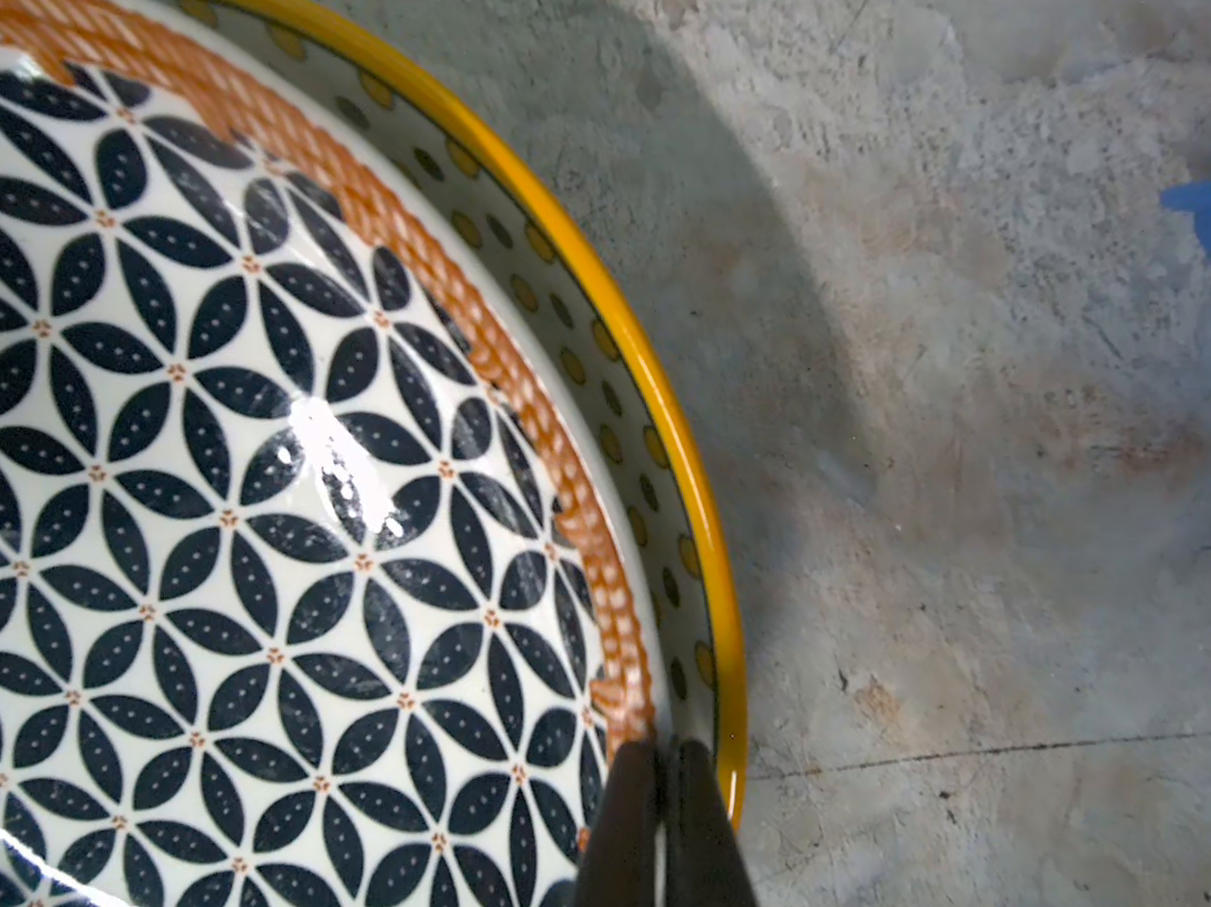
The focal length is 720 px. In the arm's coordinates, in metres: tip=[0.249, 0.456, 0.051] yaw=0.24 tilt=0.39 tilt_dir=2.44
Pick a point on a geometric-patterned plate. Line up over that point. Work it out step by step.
Geometric-patterned plate: at (153, 689)
Where the gripper would land: (700, 617)
Error right in the image ≈ -0.103 m
Error up in the image ≈ -0.014 m
Image right, in the arm's axes = (cos(yaw), sin(yaw)) = (cos(0.24), sin(0.24)) = (0.971, 0.238)
Image up, in the arm's axes = (-sin(yaw), cos(yaw)) = (-0.238, 0.971)
Move = error right * image right + error up * image up = -0.103 * (0.971, 0.238) + (-0.014) * (-0.238, 0.971) = (-0.097, -0.038) m
New position = tip + move = (0.249, 0.456) + (-0.097, -0.038) = (0.152, 0.418) m
Length of the move = sqrt((-0.097)^2 + (-0.038)^2) = 0.104 m
Already lined up (within 0.02 m)? 0.104 >= 0.02, so no
